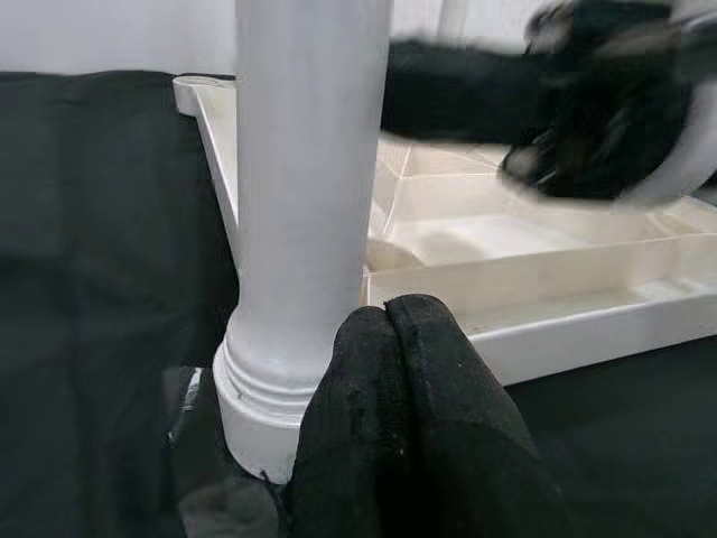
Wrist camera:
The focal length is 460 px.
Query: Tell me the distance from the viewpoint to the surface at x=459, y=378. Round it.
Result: 0.06 metres from the camera.
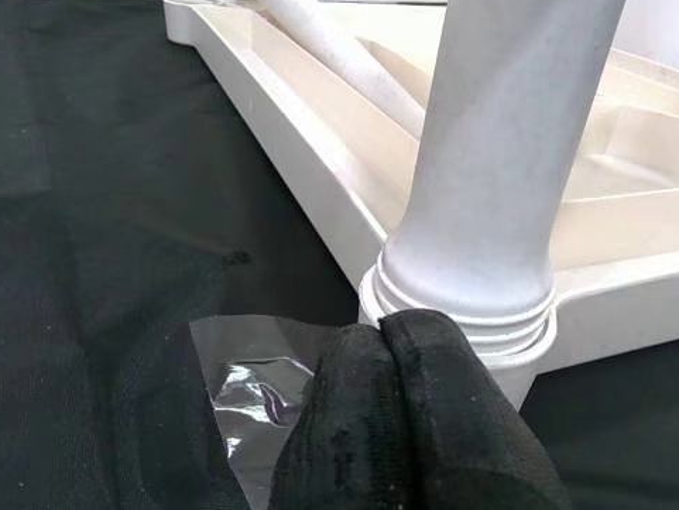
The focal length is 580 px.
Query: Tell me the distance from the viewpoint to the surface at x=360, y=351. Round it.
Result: 0.08 metres from the camera.
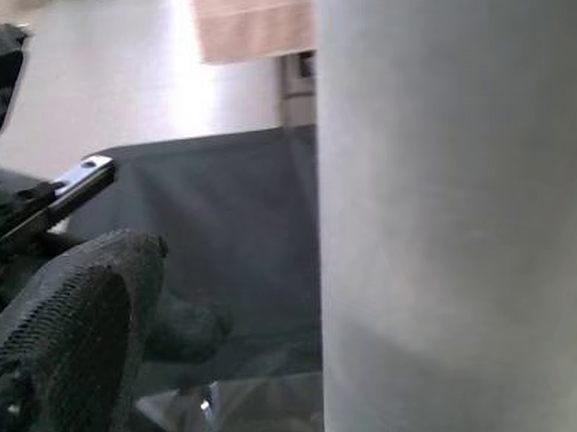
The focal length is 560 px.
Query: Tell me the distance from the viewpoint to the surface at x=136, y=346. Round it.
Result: 0.08 metres from the camera.
